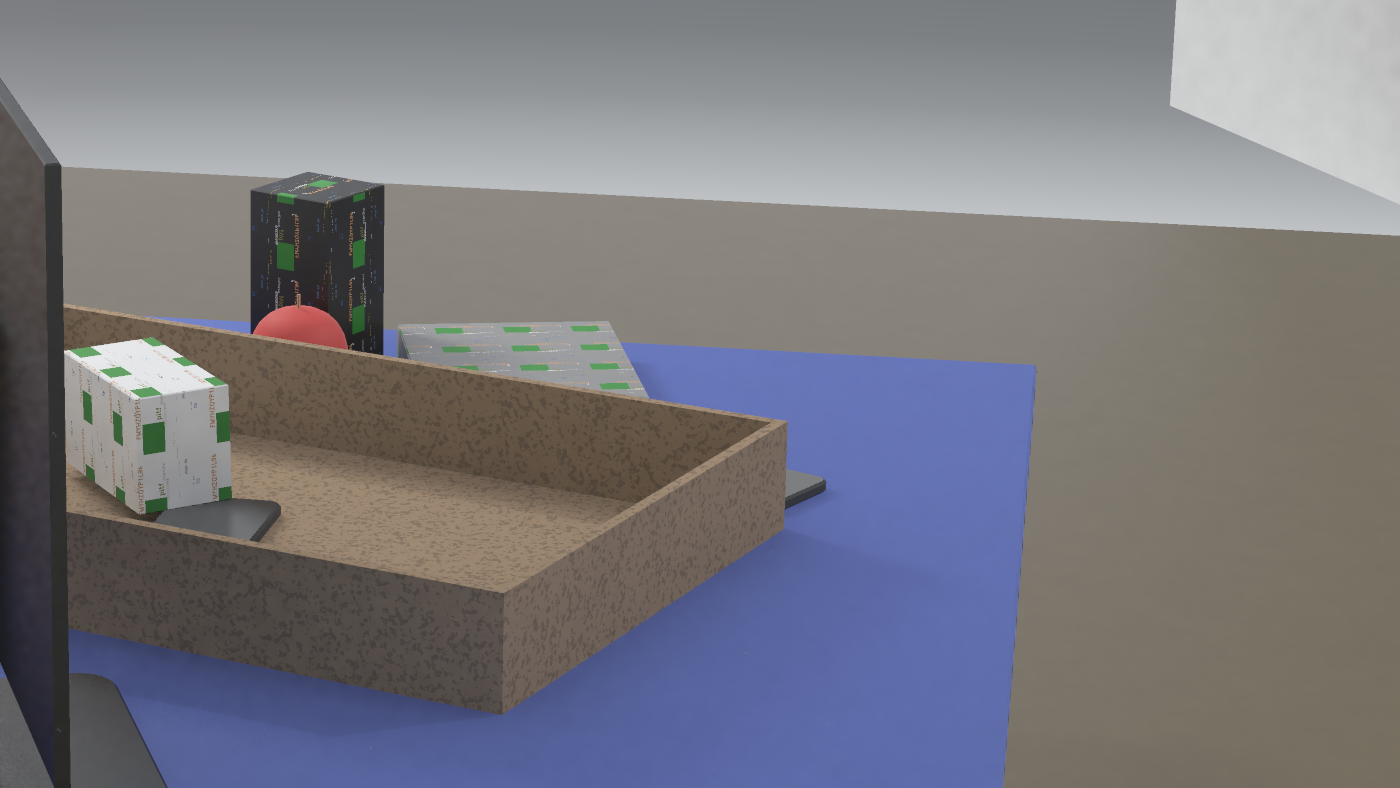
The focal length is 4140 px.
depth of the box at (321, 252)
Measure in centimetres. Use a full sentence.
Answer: The distance from the camera to the box at (321, 252) is 303 centimetres.
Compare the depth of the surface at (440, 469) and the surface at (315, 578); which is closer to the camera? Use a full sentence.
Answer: Comparing the surface at (440, 469) with the surface at (315, 578), the nearer to the camera is the surface at (315, 578).
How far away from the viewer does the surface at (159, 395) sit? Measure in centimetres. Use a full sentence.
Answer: Along the camera's viewing axis, the surface at (159, 395) is 270 centimetres out.
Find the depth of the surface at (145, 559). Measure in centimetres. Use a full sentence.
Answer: In this image, the depth of the surface at (145, 559) is roughly 250 centimetres.
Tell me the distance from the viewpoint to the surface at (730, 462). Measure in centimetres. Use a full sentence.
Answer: The surface at (730, 462) appears at a camera distance of 266 centimetres.
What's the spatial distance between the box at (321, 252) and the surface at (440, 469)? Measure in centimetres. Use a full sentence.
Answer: The distance from the box at (321, 252) to the surface at (440, 469) is 25 centimetres.
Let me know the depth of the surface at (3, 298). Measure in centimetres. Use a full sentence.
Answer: The surface at (3, 298) has a depth from the camera of 213 centimetres.
